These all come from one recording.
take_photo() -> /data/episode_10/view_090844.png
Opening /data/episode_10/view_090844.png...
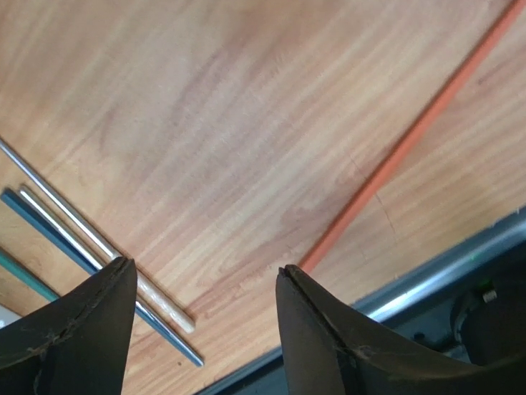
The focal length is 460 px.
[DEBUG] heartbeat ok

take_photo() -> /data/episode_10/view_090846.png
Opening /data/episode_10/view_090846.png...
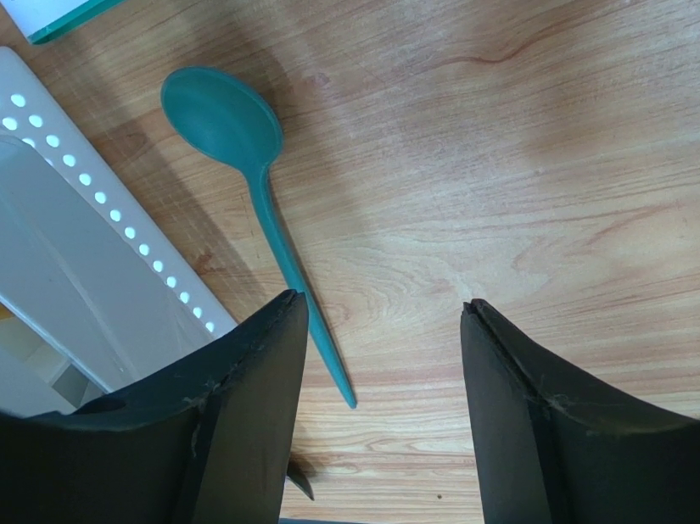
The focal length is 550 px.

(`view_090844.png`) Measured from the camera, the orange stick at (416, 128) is 8.6 inches away.
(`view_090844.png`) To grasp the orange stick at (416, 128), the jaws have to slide right.
